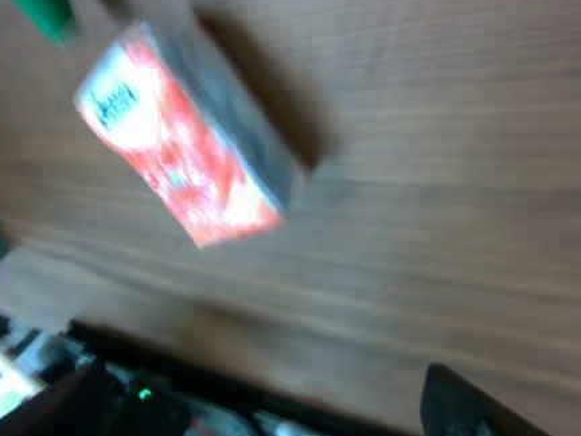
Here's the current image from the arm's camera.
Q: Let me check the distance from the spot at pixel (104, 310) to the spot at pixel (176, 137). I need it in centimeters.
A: Approximately 29.2 centimeters.
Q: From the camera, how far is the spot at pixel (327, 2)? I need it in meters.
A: Depth: 0.117 meters.
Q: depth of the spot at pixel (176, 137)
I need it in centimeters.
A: Close to 13.4 centimeters.
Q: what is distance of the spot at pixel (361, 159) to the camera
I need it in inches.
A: Its depth is about 5.8 inches.
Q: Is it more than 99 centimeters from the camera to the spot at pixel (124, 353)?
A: no
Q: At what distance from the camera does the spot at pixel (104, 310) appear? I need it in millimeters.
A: Maybe 374 millimeters.
